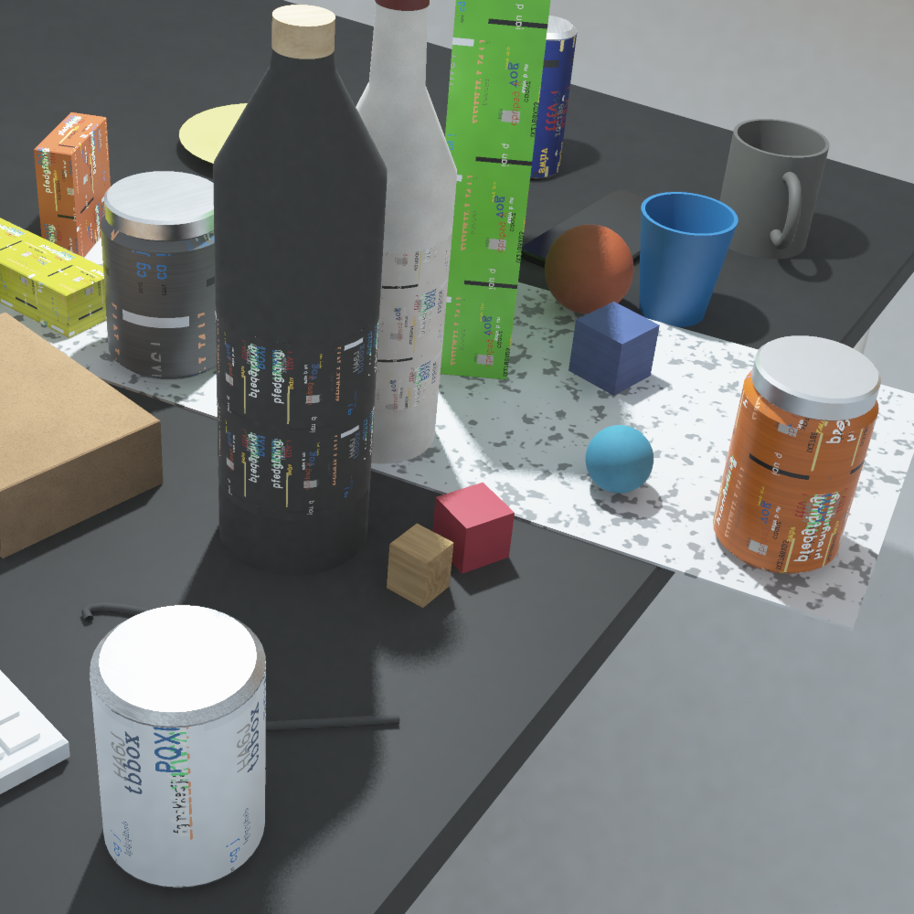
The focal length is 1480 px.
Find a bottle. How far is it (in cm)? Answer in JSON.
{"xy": [297, 309], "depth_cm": 75.0}
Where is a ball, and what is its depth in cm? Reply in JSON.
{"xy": [619, 459], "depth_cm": 91.0}
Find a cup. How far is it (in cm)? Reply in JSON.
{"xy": [682, 256], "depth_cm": 107.9}
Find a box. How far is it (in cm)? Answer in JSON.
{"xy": [73, 182], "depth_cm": 108.5}
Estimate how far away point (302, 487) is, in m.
0.815
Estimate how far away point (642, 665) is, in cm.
190.3
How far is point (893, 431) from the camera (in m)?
1.022
